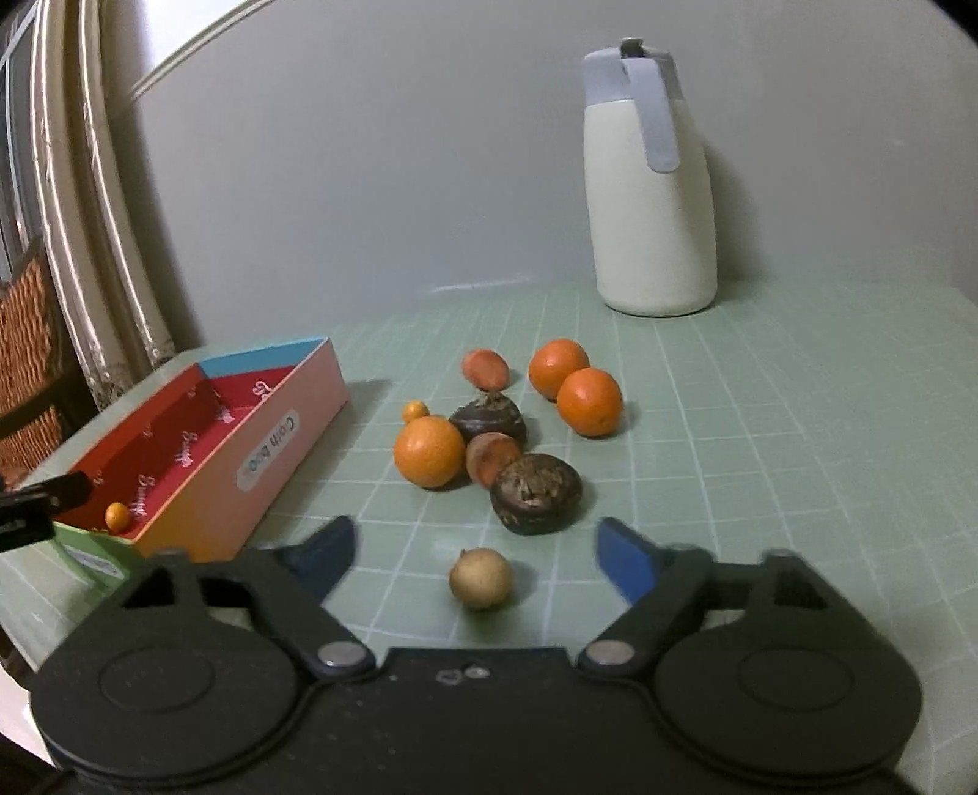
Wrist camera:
**Question:** To pick up the small tan round fruit located at (x=481, y=578), how wide is it across?
**Answer:** 2.6cm.

**Question:** Estimate how far from the lens the small tan round fruit located at (x=481, y=578) is.
**Answer:** 16.7cm.

**Question:** How far is the grey lid located at (x=608, y=79) from me, looking through this camera?
**Answer:** 31.0cm.

